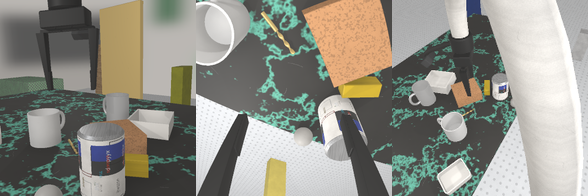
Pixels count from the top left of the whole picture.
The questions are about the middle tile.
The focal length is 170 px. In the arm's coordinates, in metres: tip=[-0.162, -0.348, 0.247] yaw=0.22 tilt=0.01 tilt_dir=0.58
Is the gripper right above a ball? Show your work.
Ball: pixel (303, 137)
Where the gripper would land: (293, 57)
Offset right in the image: about 0.021 m
Offset up in the image: about -0.161 m
Image right, in the arm's axes = (cos(yaw), sin(yaw)) = (cos(0.22), sin(0.22)) = (0.976, 0.218)
Image up, in the arm's axes = (-sin(yaw), cos(yaw)) = (-0.218, 0.976)
Move = offset right * image right + offset up * image up = 0.021 * (0.976, 0.218) + (-0.161) * (-0.218, 0.976) = (0.056, -0.153) m
New position = tip + move = (-0.162, -0.348) + (0.056, -0.153) = (-0.106, -0.501) m
Distance to move = sqrt(0.056^2 + (-0.153)^2) = 0.163 m
Lined up (within 0.02 m)? 0.163 >= 0.02, so no
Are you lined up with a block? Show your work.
Block: pixel (361, 88)
Where the gripper would land: (293, 57)
Offset right in the image: about 0.119 m
Offset up in the image: about -0.040 m
Image right, in the arm's axes = (cos(yaw), sin(yaw)) = (cos(0.22), sin(0.22)) = (0.976, 0.218)
Image up, in the arm's axes = (-sin(yaw), cos(yaw)) = (-0.218, 0.976)
Move = offset right * image right + offset up * image up = 0.119 * (0.976, 0.218) + (-0.040) * (-0.218, 0.976) = (0.125, -0.013) m
New position = tip + move = (-0.162, -0.348) + (0.125, -0.013) = (-0.037, -0.361) m
Distance to move = sqrt(0.125^2 + (-0.013)^2) = 0.126 m
Lined up (within 0.02 m)? 0.126 >= 0.02, so no
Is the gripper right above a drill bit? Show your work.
Drill bit: pixel (276, 30)
Where the gripper would land: (293, 57)
Offset right in the image: about -0.026 m
Offset up in the image: about 0.049 m
Image right, in the arm's axes = (cos(yaw), sin(yaw)) = (cos(0.22), sin(0.22)) = (0.976, 0.218)
Image up, in the arm's axes = (-sin(yaw), cos(yaw)) = (-0.218, 0.976)
Move = offset right * image right + offset up * image up = -0.026 * (0.976, 0.218) + 0.049 * (-0.218, 0.976) = (-0.036, 0.042) m
New position = tip + move = (-0.162, -0.348) + (-0.036, 0.042) = (-0.198, -0.306) m
Distance to move = sqrt((-0.036)^2 + 0.042^2) = 0.055 m
Lined up (within 0.02 m)? 0.055 >= 0.02, so no
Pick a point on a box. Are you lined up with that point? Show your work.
Box: pixel (351, 35)
Where the gripper would land: (293, 57)
Offset right in the image: about 0.077 m
Offset up in the image: about 0.057 m
Image right, in the arm's axes = (cos(yaw), sin(yaw)) = (cos(0.22), sin(0.22)) = (0.976, 0.218)
Image up, in the arm's axes = (-sin(yaw), cos(yaw)) = (-0.218, 0.976)
Move = offset right * image right + offset up * image up = 0.077 * (0.976, 0.218) + 0.057 * (-0.218, 0.976) = (0.063, 0.072) m
New position = tip + move = (-0.162, -0.348) + (0.063, 0.072) = (-0.099, -0.276) m
Distance to move = sqrt(0.063^2 + 0.072^2) = 0.096 m
Lined up (within 0.02 m)? 0.096 >= 0.02, so no
